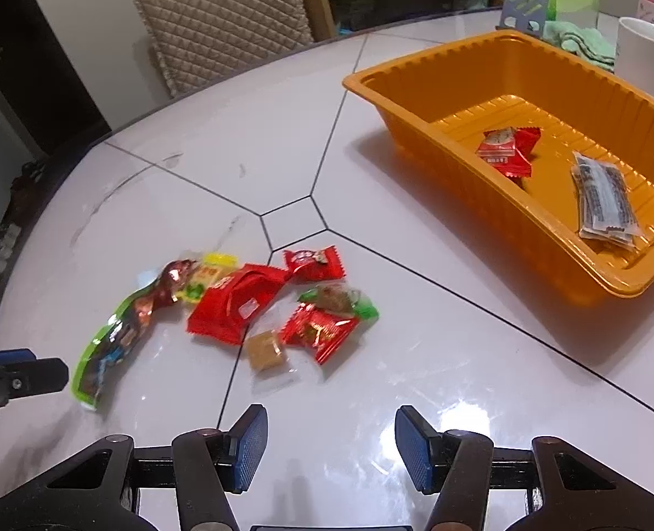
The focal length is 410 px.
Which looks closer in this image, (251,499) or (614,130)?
(251,499)

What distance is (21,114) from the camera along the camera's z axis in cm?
225.6

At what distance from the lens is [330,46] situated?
558 millimetres

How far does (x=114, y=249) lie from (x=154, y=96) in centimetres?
117.1

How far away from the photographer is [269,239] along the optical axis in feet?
1.047

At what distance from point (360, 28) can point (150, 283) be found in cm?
127.7

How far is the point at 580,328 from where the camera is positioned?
0.217 m

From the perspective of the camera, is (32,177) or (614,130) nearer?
(614,130)

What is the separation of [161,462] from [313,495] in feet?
0.461

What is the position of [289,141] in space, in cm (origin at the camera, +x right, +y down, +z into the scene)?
(-3.7, -12.6, 40.2)

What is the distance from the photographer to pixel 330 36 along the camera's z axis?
3.113 ft

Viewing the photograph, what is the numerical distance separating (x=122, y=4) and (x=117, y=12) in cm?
3.2

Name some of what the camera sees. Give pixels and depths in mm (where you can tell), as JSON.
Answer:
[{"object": "loose snacks", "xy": [244, 310], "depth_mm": 262}, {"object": "red packet", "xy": [506, 149], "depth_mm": 279}, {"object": "orange tray", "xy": [523, 222]}, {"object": "clear wrapped bar", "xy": [603, 203]}]

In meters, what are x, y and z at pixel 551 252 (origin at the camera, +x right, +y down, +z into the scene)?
(0.130, -0.011, 0.213)

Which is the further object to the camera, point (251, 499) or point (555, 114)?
point (555, 114)

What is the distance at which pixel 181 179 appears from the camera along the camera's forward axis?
0.409m

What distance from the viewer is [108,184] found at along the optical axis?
0.456m

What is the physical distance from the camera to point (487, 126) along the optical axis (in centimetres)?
35.2
